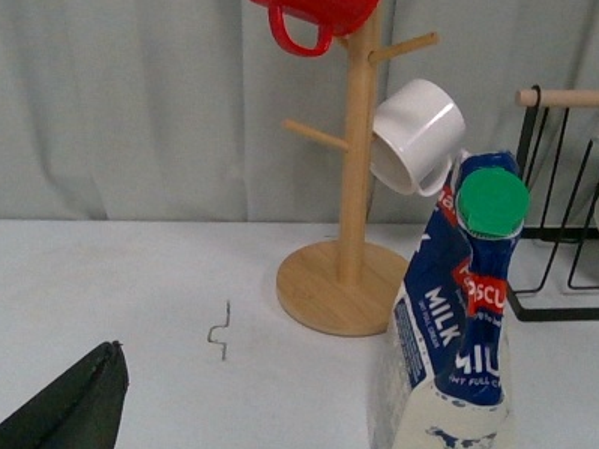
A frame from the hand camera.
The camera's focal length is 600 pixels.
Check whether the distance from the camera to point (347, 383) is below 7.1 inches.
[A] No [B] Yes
[A] No
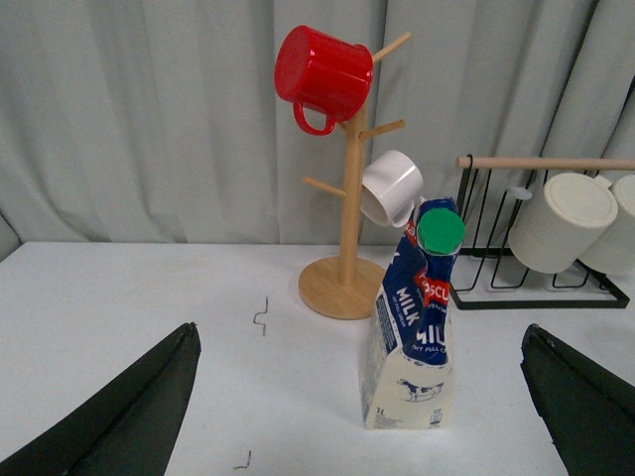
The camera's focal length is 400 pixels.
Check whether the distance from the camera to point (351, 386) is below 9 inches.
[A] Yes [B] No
[B] No
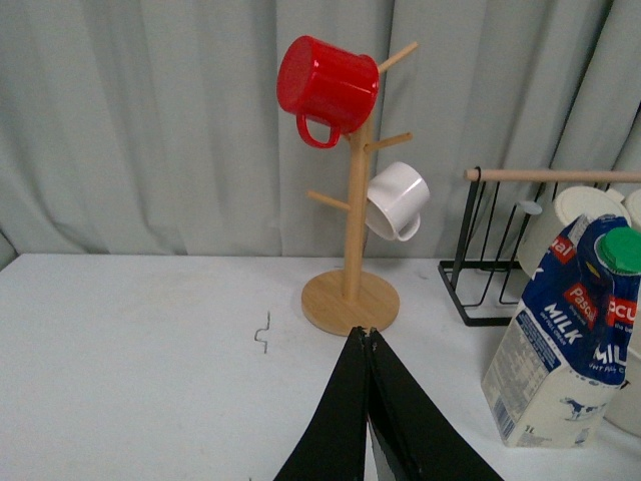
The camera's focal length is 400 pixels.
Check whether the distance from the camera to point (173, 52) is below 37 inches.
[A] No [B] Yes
[B] Yes
